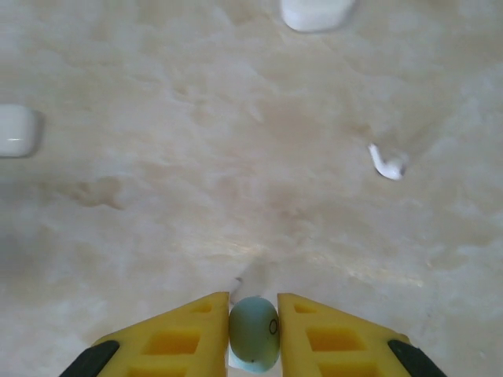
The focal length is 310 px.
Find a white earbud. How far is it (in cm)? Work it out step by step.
Position in the image: (391, 169)
Edges: (371, 156), (403, 173)
Size in pixels = √((403 − 371)² + (173 − 156)²) = 36 px
True size ≈ 2.6 cm
Distance from the camera = focal length × true size ÷ size in pixels = 310 × 2.6 ÷ 36 = 22.4 cm
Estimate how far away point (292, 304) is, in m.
0.081
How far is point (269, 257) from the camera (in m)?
0.235
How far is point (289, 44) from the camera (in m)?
0.261
